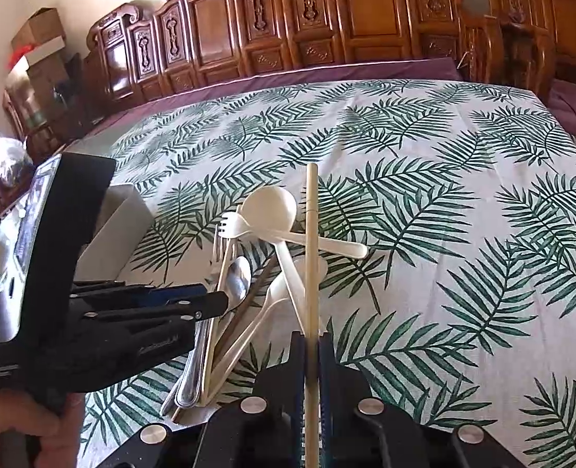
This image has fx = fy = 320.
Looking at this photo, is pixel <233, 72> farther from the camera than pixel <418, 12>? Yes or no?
yes
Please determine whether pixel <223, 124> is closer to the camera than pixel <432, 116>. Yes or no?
no
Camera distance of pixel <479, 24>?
About 54.0 centimeters from the camera.
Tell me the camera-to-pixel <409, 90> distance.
Estimated at 51.3 centimeters.
